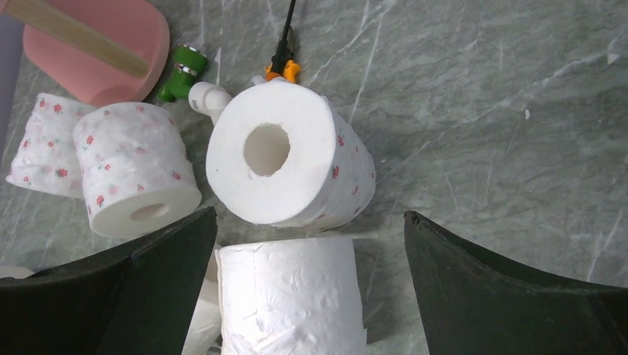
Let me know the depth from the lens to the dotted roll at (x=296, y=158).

22.4 cm.

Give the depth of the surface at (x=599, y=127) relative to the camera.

25.4 cm.

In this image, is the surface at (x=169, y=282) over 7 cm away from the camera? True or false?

True.

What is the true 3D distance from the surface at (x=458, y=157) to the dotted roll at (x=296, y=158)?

15.7 cm.

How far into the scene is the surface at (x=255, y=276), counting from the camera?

22.5 cm.

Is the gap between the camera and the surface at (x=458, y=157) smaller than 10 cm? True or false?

False.

